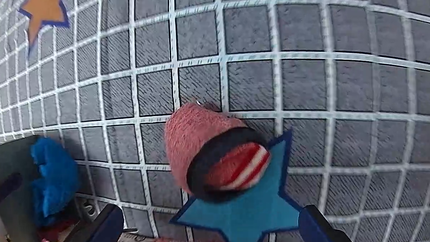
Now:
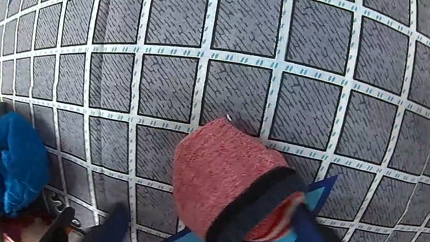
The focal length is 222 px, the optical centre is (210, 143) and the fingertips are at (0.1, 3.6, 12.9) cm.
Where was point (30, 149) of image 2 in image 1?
[63, 162]
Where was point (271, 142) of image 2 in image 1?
[232, 113]
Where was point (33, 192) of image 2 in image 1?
[68, 194]
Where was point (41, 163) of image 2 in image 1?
[73, 173]
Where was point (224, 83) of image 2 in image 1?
[190, 81]
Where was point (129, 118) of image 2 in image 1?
[134, 121]
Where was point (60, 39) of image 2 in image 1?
[77, 76]
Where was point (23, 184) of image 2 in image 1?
[59, 188]
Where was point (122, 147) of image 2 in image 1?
[132, 143]
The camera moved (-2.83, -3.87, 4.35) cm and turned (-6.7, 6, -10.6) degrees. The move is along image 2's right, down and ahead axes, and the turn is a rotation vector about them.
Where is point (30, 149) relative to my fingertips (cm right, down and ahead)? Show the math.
In image 1: (63, 162)
Lens distortion: too large to triangulate
Depth by eye ≈ 13.8 cm
Right of the camera ≈ -14.8 cm
Down from the camera ≈ 0.5 cm
Offset = (right, down, depth) − fingertips = (-14.8, 0.5, 13.8) − (0.1, 3.6, 12.9) = (-14.9, -3.1, 0.9) cm
Between the fingers? no
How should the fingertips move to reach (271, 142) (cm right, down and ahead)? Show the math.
In image 1: (232, 113)
Lens distortion: small
Without the rotation = (232, 113) rotated by (6.7, -6, 10.6) degrees = (217, 89)
Parallax in x = 217 − 271 = -54 px
Pixels from centre = 217 − 210 = 7 px
Depth = (focal length × move right − pixels from centre × move ahead) / parallax = (222 × (-2.83) − 7 × 4.35) / (-54) = (-628.26 − 30.45) / (-54) = -658.71 / (-54) = 12.2 cm
Right of the camera ≈ 3.5 cm
Down from the camera ≈ 0.0 cm
Offset = (right, down, depth) − fingertips = (3.5, 0.0, 12.2) − (0.1, 3.6, 12.9) = (3.4, -3.6, -0.7) cm
Between the fingers? no
